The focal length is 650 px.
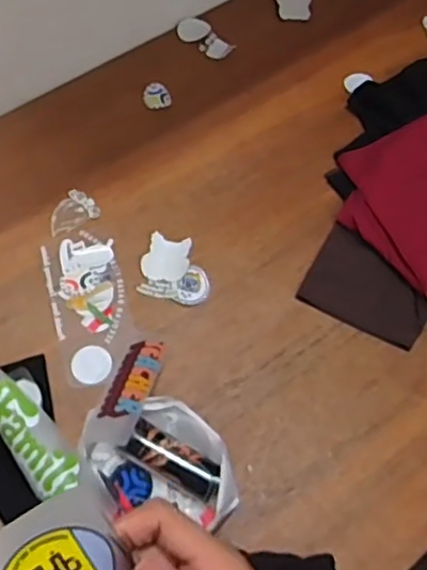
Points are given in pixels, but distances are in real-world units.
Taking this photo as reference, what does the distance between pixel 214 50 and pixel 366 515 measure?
804mm

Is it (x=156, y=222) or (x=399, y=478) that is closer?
(x=399, y=478)

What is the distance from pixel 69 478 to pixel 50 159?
20.50 inches

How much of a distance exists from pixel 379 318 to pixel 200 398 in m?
0.279

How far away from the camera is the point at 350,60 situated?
3.852 feet

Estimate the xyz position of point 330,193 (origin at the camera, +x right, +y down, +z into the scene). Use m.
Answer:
(0.185, -0.148, 1.031)

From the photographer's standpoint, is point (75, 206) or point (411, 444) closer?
point (411, 444)

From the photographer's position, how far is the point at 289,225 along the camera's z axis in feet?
3.303

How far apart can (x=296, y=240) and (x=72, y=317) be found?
35.5cm

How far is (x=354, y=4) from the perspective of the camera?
1235 mm

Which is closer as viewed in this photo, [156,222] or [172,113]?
[156,222]

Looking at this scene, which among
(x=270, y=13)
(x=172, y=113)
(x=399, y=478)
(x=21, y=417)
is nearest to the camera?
(x=21, y=417)

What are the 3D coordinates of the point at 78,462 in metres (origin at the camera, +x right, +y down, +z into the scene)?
(-0.160, 0.206, 0.775)

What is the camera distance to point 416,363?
0.908m

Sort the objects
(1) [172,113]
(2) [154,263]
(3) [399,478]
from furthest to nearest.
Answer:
1. (1) [172,113]
2. (2) [154,263]
3. (3) [399,478]

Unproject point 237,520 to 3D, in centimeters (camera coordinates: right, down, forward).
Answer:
(2.7, 28.0, 80.8)

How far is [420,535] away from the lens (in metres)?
0.825

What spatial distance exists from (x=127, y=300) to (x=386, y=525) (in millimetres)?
443

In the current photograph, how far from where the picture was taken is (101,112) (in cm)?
108.3

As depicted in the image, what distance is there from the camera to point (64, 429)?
0.841m

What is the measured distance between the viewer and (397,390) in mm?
899

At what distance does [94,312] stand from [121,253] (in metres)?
0.100

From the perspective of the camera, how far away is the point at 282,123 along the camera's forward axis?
1.091m
